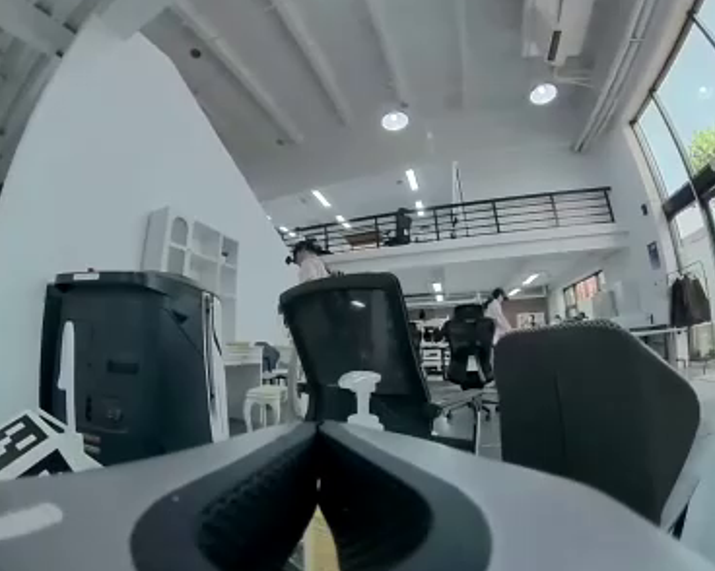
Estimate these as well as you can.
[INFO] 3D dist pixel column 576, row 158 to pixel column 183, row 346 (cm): 782.3
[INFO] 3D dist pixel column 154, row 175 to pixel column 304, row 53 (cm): 432.5
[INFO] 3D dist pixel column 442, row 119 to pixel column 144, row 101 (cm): 623.3
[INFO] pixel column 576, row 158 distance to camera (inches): 219.4
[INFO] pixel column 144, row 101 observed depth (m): 1.963
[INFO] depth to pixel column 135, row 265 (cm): 192.5
